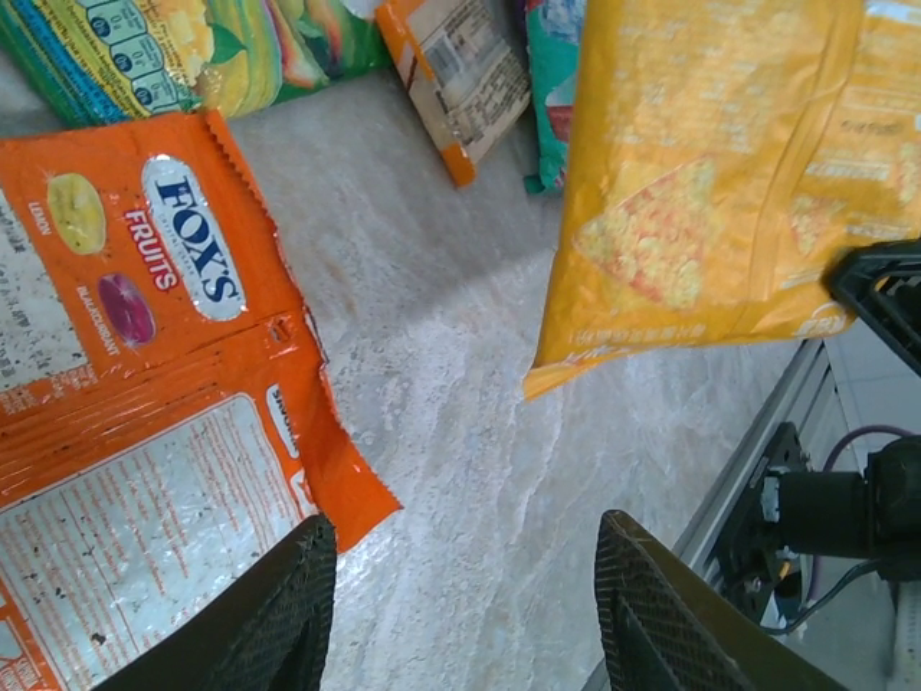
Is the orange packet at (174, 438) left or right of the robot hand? Left, no doubt.
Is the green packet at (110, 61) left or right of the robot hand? Left, no doubt.
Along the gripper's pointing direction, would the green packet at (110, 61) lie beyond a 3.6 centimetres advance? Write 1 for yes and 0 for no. 1
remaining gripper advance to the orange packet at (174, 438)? Roughly 4 centimetres ahead of the tips.
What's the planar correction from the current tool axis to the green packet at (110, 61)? It's 9 centimetres left and 7 centimetres up in the gripper's frame.
